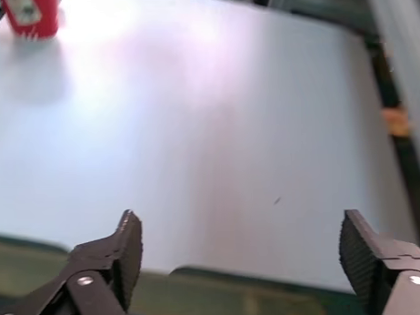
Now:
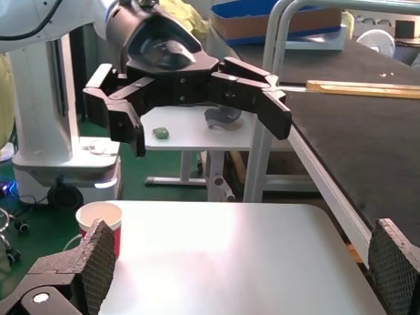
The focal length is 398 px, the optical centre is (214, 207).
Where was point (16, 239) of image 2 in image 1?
hidden
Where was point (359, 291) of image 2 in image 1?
[377, 148]
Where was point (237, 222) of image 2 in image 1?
[239, 28]
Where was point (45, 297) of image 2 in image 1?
on the gripper
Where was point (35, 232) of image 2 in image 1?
hidden
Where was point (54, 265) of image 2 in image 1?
on the gripper
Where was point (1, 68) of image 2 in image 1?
out of view
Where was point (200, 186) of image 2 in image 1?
hidden
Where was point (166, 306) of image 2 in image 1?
[102, 109]
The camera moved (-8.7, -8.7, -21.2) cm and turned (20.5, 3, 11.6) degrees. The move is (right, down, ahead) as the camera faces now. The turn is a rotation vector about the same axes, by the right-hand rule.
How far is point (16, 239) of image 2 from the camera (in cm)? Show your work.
Match in image 1: hidden, so can't triangulate
Depth by eye ≈ 209.6 cm
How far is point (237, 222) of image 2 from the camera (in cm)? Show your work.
Match in image 1: (239, 28)
Lens distortion: small
With the camera's turn undone = (239, 28) rotated by (-20.5, -3, -11.6) degrees = (197, 181)
Disparity in y = 181 − 222 = -41 px
Pixels from centre = 181 − 207 = -26 px
Depth = (focal length × move down − pixels from centre × move ahead) ÷ disparity = (398 × (-8.7) − (-26) × (-21.2)) ÷ (-41) = (-3462.6 − 551.2) ÷ (-41) = -4013.8 ÷ (-41) = 97.9 cm
